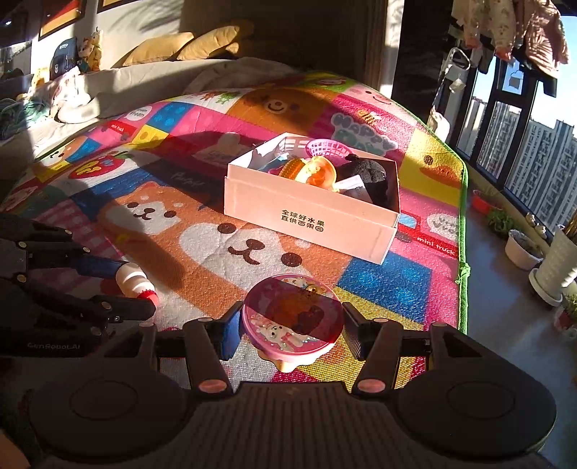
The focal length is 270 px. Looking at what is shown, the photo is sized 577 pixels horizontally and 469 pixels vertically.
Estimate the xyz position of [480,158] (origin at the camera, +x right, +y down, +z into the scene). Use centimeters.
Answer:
(226.9, -102.2, 254.1)

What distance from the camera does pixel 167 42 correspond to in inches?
40.39

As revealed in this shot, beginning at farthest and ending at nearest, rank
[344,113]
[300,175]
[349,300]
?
1. [344,113]
2. [300,175]
3. [349,300]

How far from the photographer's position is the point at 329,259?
0.292 meters

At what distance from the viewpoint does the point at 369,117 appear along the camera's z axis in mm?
536

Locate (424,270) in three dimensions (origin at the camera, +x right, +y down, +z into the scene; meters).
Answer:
(0.163, 0.033, 0.301)

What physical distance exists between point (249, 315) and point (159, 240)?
0.664 ft

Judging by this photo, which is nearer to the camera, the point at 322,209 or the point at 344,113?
the point at 322,209

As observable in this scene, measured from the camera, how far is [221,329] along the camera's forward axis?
0.099 m

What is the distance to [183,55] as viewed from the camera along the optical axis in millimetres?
1014

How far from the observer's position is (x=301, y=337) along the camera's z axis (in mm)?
117

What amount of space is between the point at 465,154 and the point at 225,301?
368.5 cm

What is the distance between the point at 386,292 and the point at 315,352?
175 mm

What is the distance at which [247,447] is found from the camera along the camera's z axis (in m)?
0.038

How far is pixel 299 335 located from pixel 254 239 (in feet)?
0.640

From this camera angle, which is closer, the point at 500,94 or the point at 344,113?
the point at 344,113

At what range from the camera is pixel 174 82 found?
105.6 centimetres

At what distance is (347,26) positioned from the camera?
91.3 centimetres

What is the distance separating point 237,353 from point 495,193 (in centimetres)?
278.1

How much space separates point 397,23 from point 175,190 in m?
0.932

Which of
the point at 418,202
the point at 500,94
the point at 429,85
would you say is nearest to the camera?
the point at 418,202

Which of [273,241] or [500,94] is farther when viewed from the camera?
[500,94]

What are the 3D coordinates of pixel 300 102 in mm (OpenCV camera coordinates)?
(20, -315, 546)
